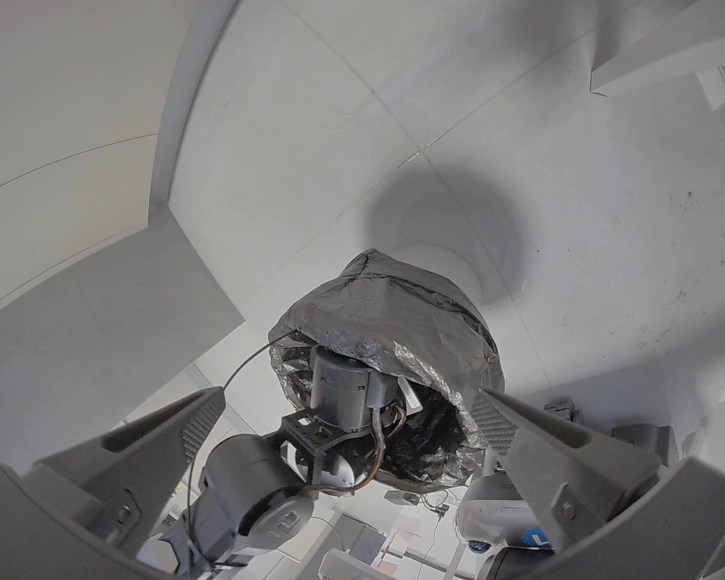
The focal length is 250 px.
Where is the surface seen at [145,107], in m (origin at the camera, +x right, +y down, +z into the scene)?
(-0.406, -0.337, 0.289)

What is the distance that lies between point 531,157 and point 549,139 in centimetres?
3.3

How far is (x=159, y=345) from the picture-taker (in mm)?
595

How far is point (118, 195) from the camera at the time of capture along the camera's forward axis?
0.422 meters

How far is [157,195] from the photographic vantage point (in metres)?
0.619

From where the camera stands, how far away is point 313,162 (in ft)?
1.267

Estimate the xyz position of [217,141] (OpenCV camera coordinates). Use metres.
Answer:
(-0.328, -0.335, 0.452)

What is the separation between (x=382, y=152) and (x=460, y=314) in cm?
25.8

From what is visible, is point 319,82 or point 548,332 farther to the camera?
point 548,332

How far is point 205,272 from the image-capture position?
29.91 inches

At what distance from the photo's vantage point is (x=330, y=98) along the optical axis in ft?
1.023

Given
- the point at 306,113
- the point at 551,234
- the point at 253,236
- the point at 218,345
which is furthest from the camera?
the point at 218,345

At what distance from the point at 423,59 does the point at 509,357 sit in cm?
48.5

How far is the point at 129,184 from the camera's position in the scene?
0.423m

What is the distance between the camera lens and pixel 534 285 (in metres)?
0.332

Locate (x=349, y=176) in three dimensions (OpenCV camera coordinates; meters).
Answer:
(-0.019, -0.180, 0.375)

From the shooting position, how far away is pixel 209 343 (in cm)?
71.1

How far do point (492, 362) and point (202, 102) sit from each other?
0.709m

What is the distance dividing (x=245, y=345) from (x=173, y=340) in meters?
0.340

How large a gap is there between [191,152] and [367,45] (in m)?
0.533

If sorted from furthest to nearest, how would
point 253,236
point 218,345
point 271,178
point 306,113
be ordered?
1. point 218,345
2. point 253,236
3. point 271,178
4. point 306,113

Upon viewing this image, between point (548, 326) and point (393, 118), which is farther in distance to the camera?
point (548, 326)

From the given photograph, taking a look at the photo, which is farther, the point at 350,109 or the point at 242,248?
the point at 242,248
